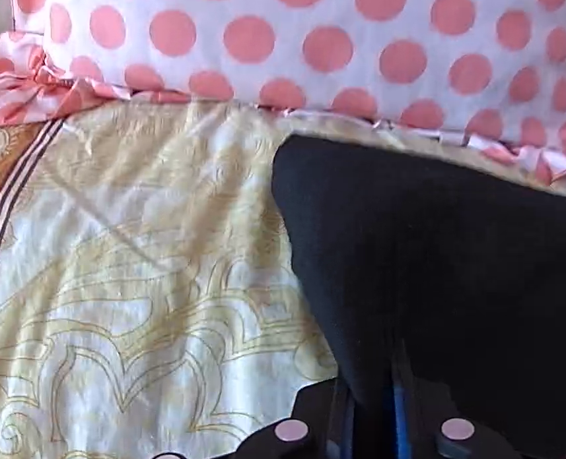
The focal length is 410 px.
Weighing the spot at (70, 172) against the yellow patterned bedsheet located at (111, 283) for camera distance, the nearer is the yellow patterned bedsheet located at (111, 283).
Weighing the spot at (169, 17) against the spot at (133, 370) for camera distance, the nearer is the spot at (133, 370).
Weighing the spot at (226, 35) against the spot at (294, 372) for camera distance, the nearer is the spot at (294, 372).
